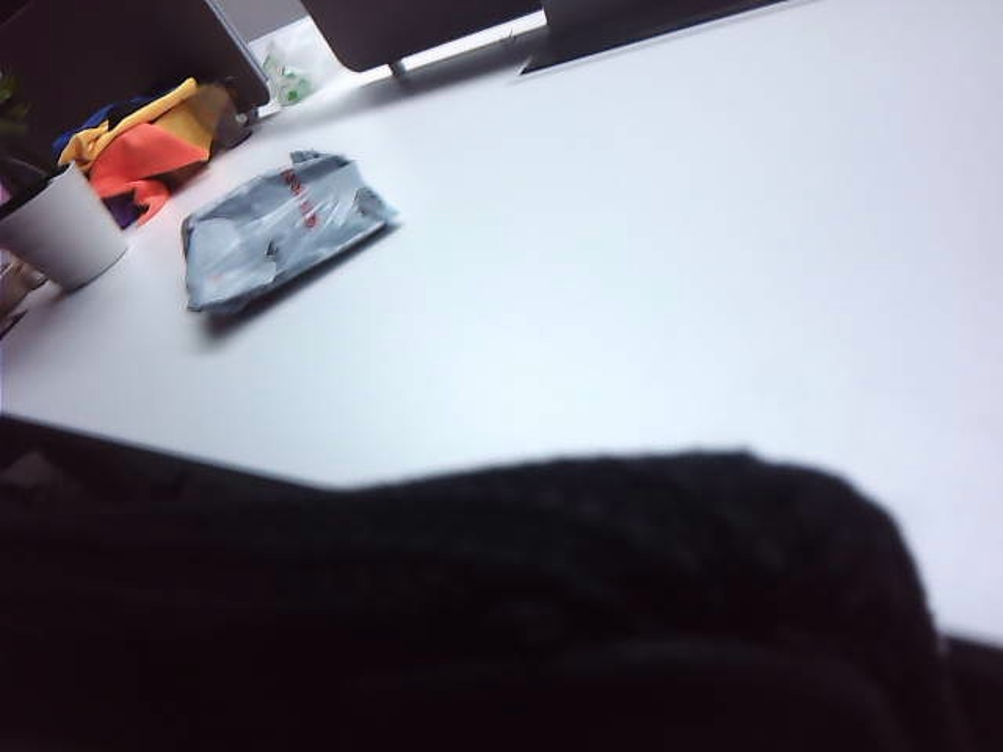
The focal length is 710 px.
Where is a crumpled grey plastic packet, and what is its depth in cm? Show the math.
Position in the image: (284, 227)
Opposite edges: (185, 278), (362, 178)
Apparent size = sqrt((362 - 185)^2 + (278 - 178)^2) = 203 px
True size: about 21.5 cm
Depth = focal length * true size / apparent size = 710 * 21.5 / 203 = 75.2 cm
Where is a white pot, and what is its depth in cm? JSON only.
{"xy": [63, 227], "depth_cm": 108.1}
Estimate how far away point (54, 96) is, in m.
1.443
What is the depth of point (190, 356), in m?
0.708
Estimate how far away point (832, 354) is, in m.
0.350
